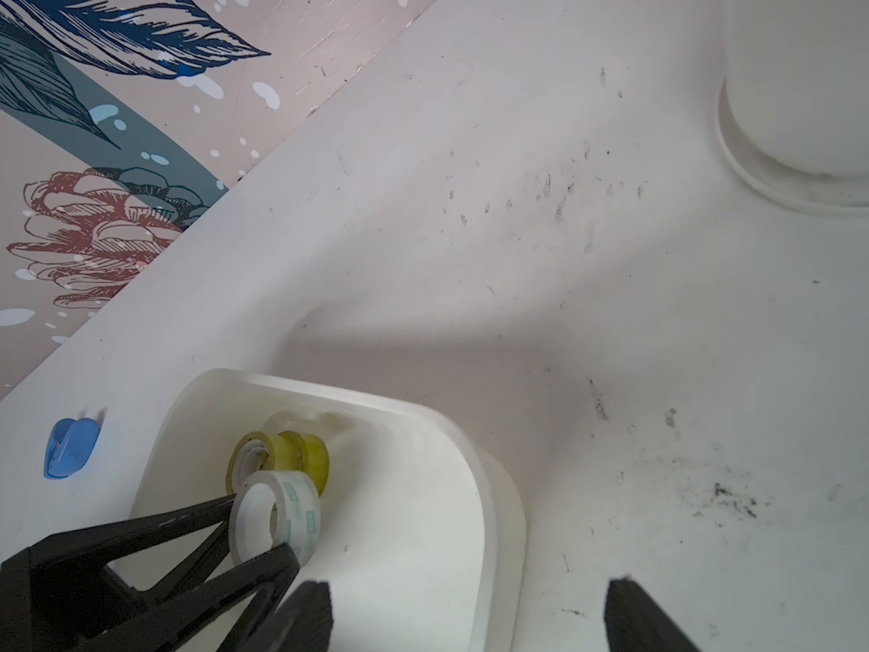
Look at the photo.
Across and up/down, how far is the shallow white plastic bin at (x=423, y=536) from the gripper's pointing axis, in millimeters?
Go 24 millimeters left and 96 millimeters down.
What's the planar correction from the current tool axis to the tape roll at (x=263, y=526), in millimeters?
It's 98 millimeters left and 66 millimeters down.
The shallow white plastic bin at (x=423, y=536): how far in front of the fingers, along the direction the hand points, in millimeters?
Approx. 104 millimeters.
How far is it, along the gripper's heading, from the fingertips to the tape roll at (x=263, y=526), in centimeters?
8.2 centimeters or so.
